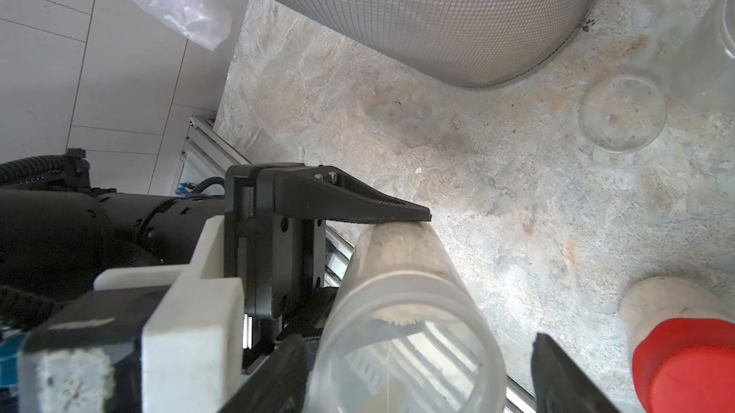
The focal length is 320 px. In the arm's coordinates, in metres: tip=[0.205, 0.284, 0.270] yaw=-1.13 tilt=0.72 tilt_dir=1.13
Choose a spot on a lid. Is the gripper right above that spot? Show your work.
Lid: pixel (716, 381)
Where the gripper would land: (542, 236)
Gap right in the image ≈ 0.098 m
Gap up in the image ≈ -0.045 m
Image right, in the arm's axes = (cos(yaw), sin(yaw)) = (cos(-1.13), sin(-1.13)) = (0.427, -0.904)
Image up, in the arm's axes = (-sin(yaw), cos(yaw)) = (0.904, 0.427)
Move = gap right × image right + gap up × image up = 0.098 × (0.427, -0.904) + (-0.045) × (0.904, 0.427) = (0.001, -0.108) m
Target = tip + move = (0.205, 0.284) + (0.001, -0.108) = (0.206, 0.176) m
Distance to move = √(0.001² + (-0.108)²) = 0.108 m
Lined up (within 0.02 m)? 0.108 ≥ 0.02, so no
